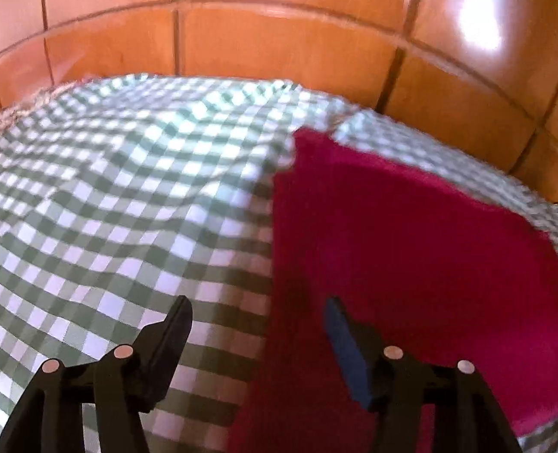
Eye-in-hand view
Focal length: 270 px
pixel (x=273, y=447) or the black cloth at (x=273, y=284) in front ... no black cloth visible
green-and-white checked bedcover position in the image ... (x=93, y=214)
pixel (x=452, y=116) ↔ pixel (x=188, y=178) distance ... 49.1 cm
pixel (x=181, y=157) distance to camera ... 23.9 cm
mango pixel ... can't see any mango
